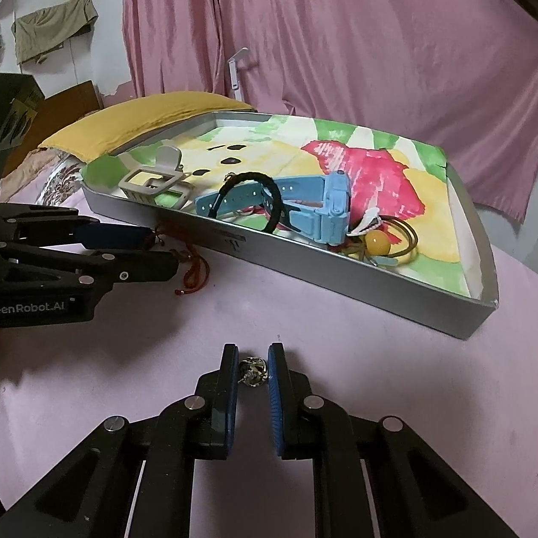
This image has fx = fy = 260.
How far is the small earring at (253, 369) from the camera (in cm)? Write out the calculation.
Actual size ≈ 1.5 cm
Opposite edges: (253, 356), (253, 387)
Apparent size = 387 − 356 = 31 px
Depth = focal length × actual size ÷ apparent size = 260 × 1.5 ÷ 31 = 12.6 cm
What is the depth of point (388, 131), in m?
0.902
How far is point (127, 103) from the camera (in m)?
0.583
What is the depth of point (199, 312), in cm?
14.6
